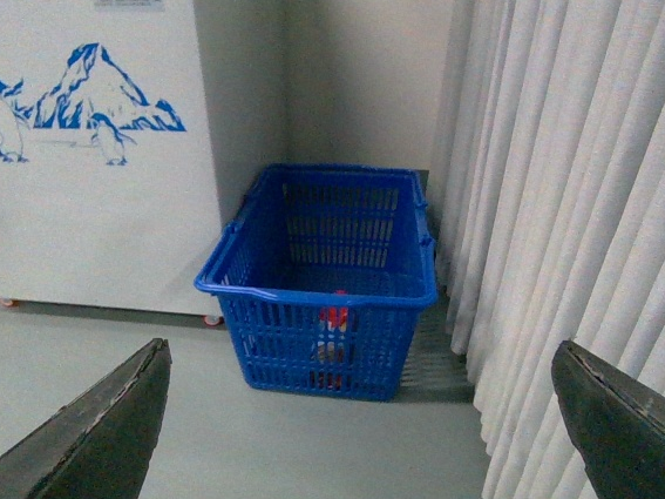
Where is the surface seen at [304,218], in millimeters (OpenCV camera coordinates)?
(-63, -67, 1036)

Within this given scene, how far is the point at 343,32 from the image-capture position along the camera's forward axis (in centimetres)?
104.0

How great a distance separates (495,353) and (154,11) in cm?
67.4

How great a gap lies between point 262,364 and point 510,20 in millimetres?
618

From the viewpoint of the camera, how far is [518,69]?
22.51 inches

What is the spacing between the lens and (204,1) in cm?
64.6

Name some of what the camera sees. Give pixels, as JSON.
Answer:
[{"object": "basket", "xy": [313, 289]}, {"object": "drink", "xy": [333, 316]}]

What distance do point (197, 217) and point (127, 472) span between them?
2.411 feet

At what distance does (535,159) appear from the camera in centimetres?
53.0

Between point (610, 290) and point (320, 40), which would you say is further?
point (320, 40)

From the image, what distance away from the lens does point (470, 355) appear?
2.587 ft

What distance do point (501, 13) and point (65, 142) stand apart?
667 millimetres

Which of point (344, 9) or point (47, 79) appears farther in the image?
point (344, 9)

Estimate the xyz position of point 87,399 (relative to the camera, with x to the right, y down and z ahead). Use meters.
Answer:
(-0.042, 0.026, 0.077)

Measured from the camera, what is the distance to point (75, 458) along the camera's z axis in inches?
2.64

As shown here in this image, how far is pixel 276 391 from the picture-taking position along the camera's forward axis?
823 millimetres

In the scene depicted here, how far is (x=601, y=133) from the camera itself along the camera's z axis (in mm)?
392

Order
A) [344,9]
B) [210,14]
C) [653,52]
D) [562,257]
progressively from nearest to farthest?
[653,52] → [562,257] → [210,14] → [344,9]
